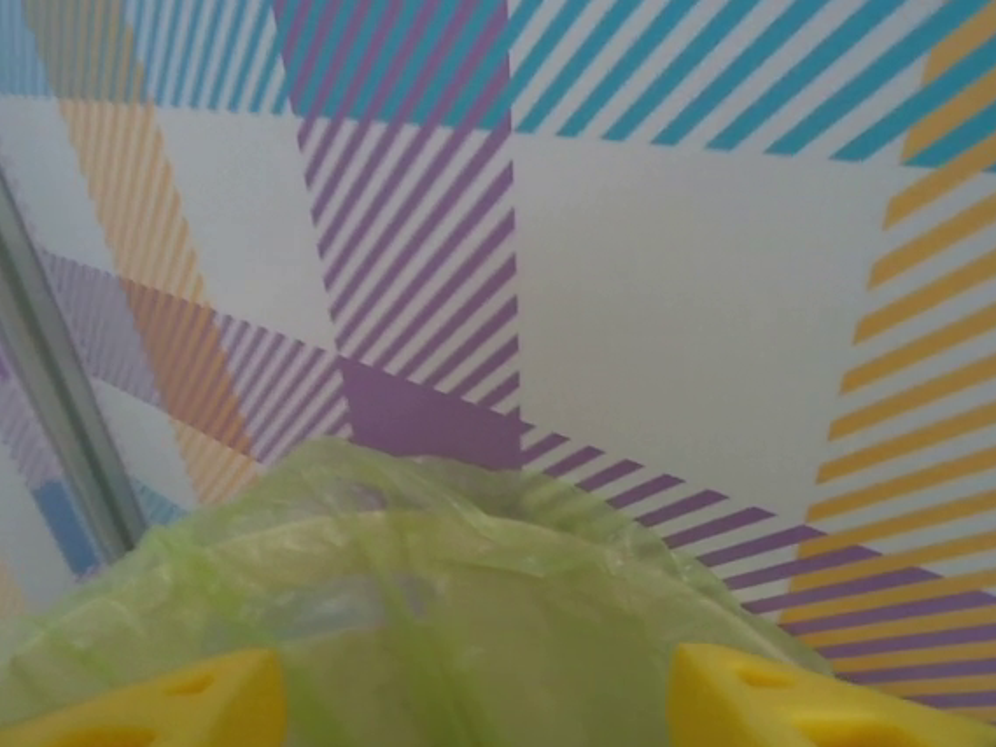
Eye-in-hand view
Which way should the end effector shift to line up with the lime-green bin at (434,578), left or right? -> Left.
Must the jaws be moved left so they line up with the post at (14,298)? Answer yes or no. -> Yes.
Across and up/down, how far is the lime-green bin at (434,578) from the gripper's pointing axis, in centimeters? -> 1.1cm to the left, 8.6cm down.
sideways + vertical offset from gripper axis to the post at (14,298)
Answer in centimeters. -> 28.0cm to the left, 4.5cm down.
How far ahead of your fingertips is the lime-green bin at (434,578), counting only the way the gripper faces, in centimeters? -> 12.8cm.
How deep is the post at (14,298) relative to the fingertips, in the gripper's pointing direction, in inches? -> 13.6in.
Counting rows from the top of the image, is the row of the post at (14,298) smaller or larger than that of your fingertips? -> Smaller.
